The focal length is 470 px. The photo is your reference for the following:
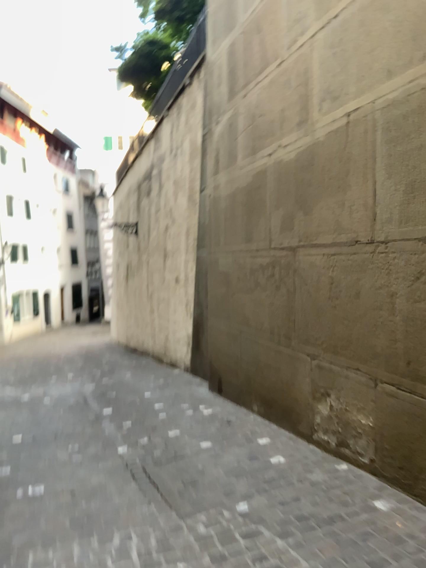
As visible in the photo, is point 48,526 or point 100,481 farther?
point 100,481

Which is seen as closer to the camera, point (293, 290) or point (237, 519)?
point (237, 519)

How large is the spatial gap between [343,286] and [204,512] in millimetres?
1702

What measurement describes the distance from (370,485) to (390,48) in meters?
2.58

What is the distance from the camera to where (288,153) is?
391 centimetres

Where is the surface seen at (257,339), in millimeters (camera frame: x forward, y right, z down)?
(4766, 455, 619)

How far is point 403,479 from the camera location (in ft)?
9.18

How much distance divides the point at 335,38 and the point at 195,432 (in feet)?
11.1

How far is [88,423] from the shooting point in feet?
16.3

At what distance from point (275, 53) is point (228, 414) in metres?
3.44

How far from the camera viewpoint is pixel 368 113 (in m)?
2.94

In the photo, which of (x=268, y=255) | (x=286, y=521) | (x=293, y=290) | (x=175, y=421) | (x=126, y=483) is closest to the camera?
(x=286, y=521)

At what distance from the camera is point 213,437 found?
4160mm

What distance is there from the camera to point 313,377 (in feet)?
12.3

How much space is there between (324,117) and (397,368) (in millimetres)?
1800

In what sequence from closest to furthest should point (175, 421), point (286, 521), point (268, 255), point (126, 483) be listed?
point (286, 521) < point (126, 483) < point (268, 255) < point (175, 421)

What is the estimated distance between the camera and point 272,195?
13.8 ft

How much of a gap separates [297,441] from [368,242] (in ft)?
5.95

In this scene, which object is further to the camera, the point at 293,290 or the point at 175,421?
the point at 175,421

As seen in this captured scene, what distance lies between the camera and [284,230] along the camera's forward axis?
4055mm

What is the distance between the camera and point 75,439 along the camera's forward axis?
4465mm

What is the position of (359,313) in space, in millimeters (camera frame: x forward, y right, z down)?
(3129, 971, 231)

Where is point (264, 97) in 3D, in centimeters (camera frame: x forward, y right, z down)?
(433, 47, -164)
